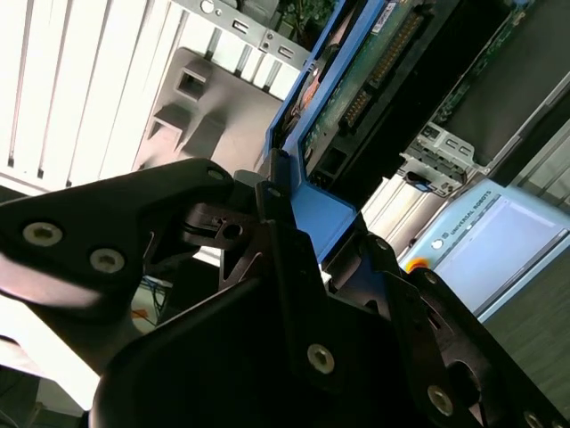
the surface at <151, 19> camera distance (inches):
16.0
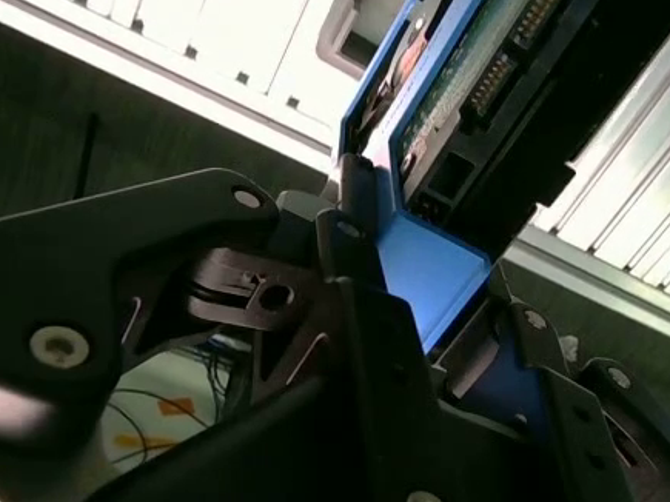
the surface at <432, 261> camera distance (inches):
5.2
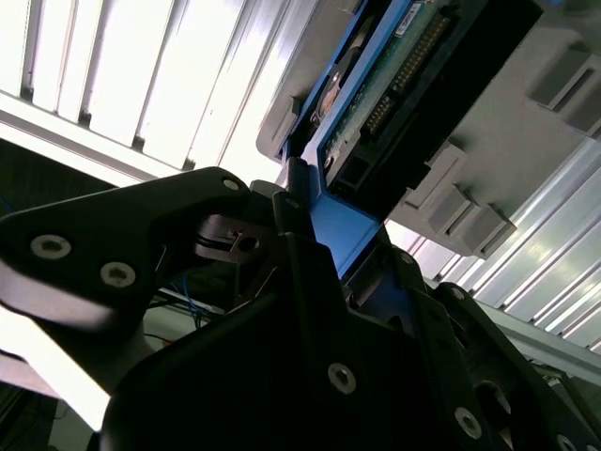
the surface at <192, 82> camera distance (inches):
10.0
